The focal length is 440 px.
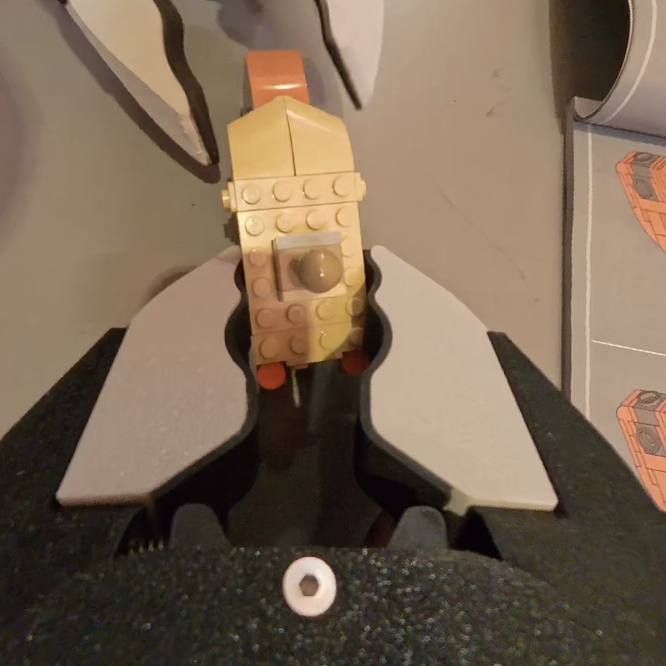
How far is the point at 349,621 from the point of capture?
0.051 m

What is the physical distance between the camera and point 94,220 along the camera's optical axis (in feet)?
0.490

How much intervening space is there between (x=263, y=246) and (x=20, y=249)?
0.098 m

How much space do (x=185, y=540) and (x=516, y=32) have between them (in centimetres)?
22.8

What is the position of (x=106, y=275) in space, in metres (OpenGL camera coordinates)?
(-0.081, 0.022, -0.147)

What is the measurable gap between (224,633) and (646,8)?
0.209m

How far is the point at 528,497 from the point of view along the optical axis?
68 millimetres

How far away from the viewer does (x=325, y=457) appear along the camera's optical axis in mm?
149

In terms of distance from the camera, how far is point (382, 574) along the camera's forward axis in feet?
0.181

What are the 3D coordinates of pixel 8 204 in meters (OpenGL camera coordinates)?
(-0.118, 0.048, -0.146)

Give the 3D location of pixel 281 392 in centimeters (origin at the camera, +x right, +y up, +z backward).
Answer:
(-1.9, -1.8, -15.0)

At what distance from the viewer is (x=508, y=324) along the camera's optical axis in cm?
16.4

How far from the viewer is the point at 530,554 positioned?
0.062m

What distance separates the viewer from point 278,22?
17.1 cm

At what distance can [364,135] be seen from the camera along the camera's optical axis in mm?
168

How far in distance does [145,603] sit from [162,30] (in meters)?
0.130
